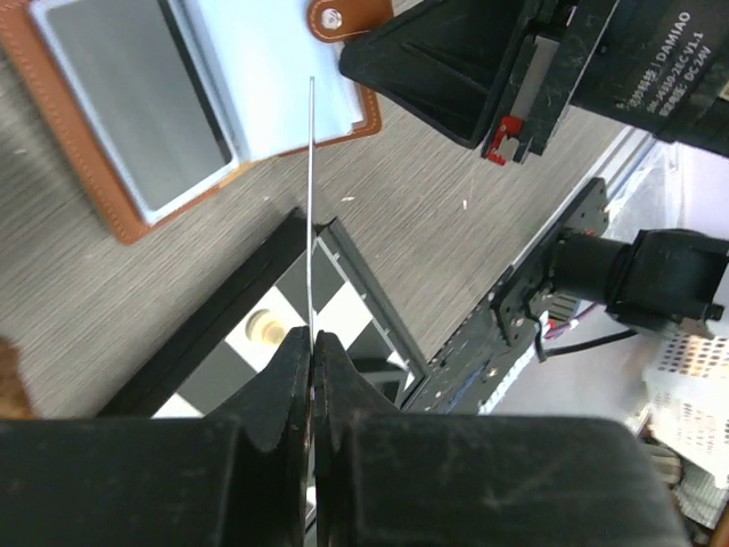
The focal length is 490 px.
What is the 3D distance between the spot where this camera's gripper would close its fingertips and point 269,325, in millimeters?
107

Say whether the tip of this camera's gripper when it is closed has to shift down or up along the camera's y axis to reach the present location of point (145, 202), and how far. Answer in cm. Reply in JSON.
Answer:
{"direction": "up", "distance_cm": 5.2}

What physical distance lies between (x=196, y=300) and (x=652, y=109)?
0.219 meters

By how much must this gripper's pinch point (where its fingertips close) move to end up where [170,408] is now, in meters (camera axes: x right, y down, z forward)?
(-0.075, 0.046, 0.078)

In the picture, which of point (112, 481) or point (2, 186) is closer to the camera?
point (112, 481)

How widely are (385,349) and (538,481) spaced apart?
11.47 inches

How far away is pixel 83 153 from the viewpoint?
0.202 metres

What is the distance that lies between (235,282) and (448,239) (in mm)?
194

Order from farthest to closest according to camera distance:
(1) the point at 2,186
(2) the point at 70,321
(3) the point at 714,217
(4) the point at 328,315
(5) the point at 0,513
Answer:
1. (3) the point at 714,217
2. (4) the point at 328,315
3. (2) the point at 70,321
4. (1) the point at 2,186
5. (5) the point at 0,513

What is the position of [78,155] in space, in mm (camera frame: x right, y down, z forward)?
(-124, -51, 202)

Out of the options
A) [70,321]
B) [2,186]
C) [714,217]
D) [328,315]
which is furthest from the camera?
[714,217]

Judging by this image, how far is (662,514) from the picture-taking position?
0.106 ft

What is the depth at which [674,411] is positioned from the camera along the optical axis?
0.774 m

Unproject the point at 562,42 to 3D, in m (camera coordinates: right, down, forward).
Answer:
(0.063, -0.074, 0.163)

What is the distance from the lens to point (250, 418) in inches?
3.03

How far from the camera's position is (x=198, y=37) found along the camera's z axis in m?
0.220

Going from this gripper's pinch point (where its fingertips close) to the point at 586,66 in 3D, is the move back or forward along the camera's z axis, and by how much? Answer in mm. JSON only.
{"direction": "forward", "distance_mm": 20}

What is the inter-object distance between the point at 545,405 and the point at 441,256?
0.313m

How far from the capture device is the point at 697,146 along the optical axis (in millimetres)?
179

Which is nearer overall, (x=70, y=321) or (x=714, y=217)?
(x=70, y=321)

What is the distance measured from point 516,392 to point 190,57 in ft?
1.537

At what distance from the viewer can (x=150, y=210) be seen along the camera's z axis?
22.5cm

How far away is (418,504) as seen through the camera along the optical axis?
0.031 m

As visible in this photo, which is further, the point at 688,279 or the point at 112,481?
the point at 688,279

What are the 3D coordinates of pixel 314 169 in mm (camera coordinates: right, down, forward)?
(-30, -62, 293)

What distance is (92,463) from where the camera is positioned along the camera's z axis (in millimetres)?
30

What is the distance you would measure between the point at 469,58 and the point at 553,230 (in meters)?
0.334
